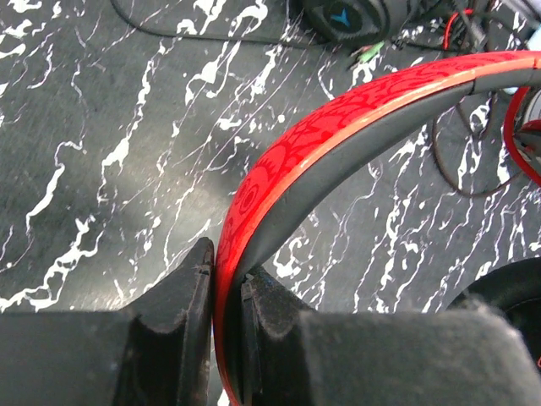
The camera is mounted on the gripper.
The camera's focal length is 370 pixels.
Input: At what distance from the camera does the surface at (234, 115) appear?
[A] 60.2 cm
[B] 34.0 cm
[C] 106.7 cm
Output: B
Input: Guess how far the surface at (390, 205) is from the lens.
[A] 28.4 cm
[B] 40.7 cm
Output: B
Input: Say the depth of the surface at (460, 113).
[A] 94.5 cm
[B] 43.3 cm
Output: B
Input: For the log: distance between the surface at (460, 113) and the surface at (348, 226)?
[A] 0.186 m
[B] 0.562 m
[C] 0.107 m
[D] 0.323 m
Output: A
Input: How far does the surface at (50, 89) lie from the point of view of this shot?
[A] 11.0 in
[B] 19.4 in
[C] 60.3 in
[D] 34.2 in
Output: A
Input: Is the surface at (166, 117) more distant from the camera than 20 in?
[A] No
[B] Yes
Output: A
